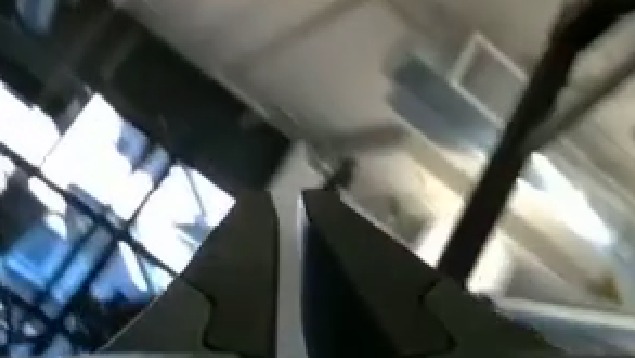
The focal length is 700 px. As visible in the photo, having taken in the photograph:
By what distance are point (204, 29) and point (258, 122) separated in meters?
0.92

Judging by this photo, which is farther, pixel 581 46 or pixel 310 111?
pixel 310 111

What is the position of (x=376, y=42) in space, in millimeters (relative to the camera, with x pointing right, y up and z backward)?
(321, 772, -3976)

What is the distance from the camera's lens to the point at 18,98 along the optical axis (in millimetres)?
4412

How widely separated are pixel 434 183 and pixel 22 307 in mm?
2791

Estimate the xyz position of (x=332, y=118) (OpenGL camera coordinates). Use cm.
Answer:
(9.5, 43.3, -499.0)

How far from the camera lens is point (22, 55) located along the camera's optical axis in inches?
175.27

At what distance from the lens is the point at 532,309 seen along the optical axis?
391.0 centimetres

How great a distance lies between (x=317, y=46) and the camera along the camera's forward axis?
4.27 metres

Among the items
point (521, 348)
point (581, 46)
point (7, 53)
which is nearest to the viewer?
point (521, 348)

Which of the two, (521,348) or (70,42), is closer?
(521,348)

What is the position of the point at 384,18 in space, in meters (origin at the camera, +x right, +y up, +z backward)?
(0.350, 0.854, -3.741)

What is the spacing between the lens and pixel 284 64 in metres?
4.65

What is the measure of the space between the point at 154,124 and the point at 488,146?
245.2 cm

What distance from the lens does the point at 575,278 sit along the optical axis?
15.565ft

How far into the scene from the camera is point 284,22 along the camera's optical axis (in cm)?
421.5

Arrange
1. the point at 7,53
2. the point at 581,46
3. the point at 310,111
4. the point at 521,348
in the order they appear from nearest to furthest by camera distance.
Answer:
the point at 521,348
the point at 581,46
the point at 7,53
the point at 310,111

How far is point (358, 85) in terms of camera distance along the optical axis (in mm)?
4473

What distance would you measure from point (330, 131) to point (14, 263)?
235.0 cm

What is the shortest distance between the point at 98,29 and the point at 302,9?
161.3 centimetres

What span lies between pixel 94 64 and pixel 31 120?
589 millimetres

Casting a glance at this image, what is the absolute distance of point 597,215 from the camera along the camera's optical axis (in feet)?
11.86
